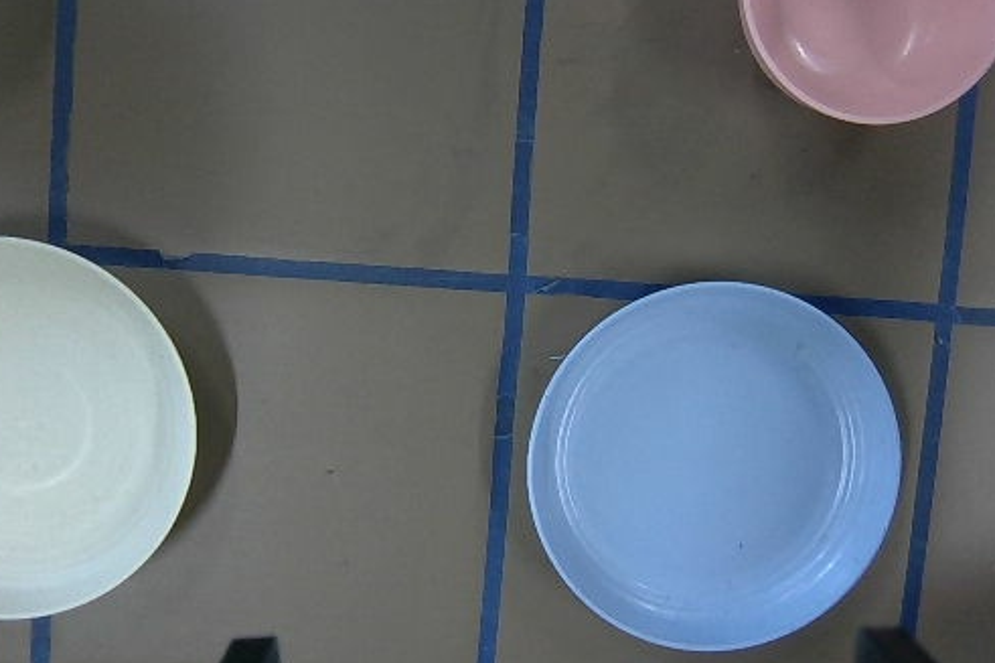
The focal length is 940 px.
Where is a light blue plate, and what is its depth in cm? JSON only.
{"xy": [712, 465], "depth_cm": 52.3}
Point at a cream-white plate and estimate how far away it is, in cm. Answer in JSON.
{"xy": [7, 426], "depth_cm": 50.3}
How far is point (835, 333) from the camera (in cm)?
49.9
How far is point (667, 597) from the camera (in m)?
0.523
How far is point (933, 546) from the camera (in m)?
0.534
